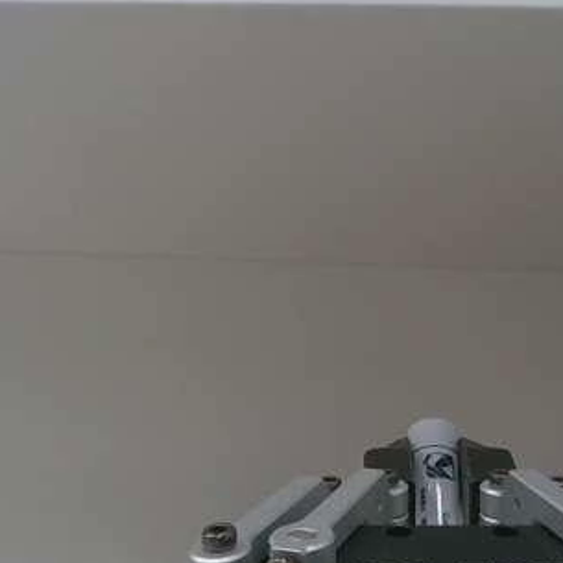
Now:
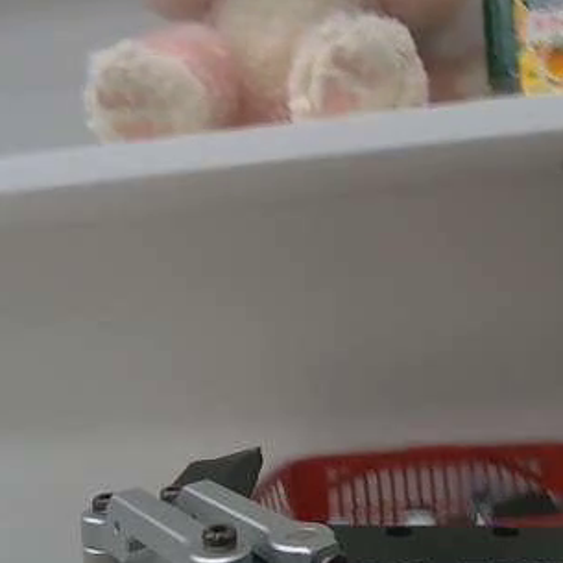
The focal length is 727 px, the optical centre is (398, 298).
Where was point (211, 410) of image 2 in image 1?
[93, 552]
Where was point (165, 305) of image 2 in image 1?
[66, 378]
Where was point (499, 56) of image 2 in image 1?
out of view
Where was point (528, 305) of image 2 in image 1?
out of view
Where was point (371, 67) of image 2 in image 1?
out of view
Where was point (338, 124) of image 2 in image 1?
out of view
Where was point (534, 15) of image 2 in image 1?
out of view
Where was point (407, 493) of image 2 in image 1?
out of view
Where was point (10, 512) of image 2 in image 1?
out of view
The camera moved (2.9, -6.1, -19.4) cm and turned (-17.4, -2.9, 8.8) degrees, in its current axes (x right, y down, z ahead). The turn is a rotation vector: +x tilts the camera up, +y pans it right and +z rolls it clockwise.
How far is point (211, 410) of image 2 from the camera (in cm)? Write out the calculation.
Match in image 1: (93, 552)
Lens distortion: small
Without the rotation = (93, 552) rotated by (17.4, 2.9, -8.8) degrees = (176, 357)
Parallax in y = 357 - 410 = -53 px
Pixels from centre = 357 - 298 = 59 px
Depth = (focal length * move down - pixels from centre * move ahead) / parallax = (727 * (-6.1) - 59 * (-19.4)) / (-53) = (-4434.7 - (-1144.6)) / (-53) = -3290.1 / (-53) = 62.1 cm
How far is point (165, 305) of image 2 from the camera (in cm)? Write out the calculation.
Match in image 1: (66, 378)
Lens distortion: small
Without the rotation = (66, 378) rotated by (17.4, 2.9, -8.8) degrees = (108, 203)
Parallax in y = 203 - 305 = -102 px
Pixels from centre = 203 - 298 = -95 px
Depth = (focal length * move down - pixels from centre * move ahead) / parallax = (727 * (-6.1) - (-95) * (-19.4)) / (-102) = (-4434.7 - 1843) / (-102) = -6277.7 / (-102) = 61.5 cm
